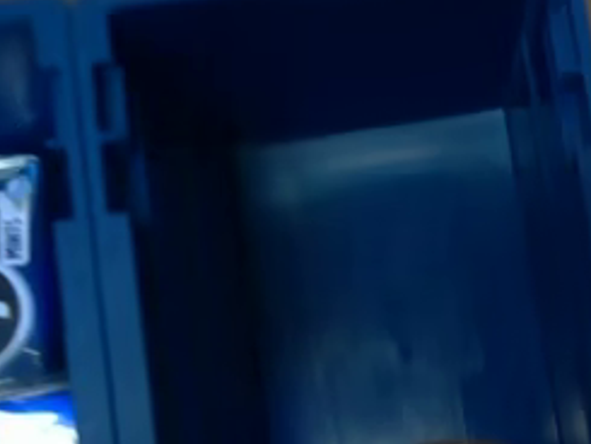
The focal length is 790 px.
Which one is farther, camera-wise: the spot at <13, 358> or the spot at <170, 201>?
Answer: The spot at <13, 358>.
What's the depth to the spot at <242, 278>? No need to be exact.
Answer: 22 cm.
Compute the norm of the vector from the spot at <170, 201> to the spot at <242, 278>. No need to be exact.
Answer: 5 cm.
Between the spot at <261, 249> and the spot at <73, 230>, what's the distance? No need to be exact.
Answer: 8 cm.
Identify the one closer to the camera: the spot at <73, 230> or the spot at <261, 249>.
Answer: The spot at <73, 230>.
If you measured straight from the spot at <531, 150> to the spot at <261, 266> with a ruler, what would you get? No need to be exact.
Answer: 8 cm.
